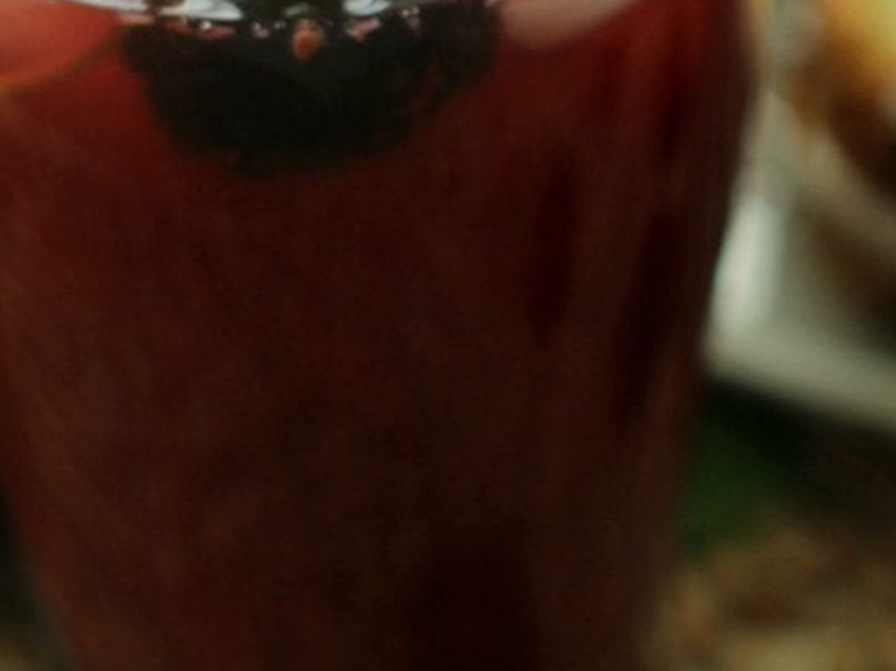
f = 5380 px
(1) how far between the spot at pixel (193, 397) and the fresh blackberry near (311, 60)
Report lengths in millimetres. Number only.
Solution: 44
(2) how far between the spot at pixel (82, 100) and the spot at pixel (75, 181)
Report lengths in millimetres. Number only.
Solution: 11
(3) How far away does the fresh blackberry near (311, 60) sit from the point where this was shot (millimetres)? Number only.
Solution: 421
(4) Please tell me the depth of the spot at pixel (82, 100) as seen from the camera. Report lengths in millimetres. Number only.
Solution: 432
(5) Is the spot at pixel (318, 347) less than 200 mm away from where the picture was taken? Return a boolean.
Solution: false
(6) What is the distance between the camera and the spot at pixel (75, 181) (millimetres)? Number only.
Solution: 440
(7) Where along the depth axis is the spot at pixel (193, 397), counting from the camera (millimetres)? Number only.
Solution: 453
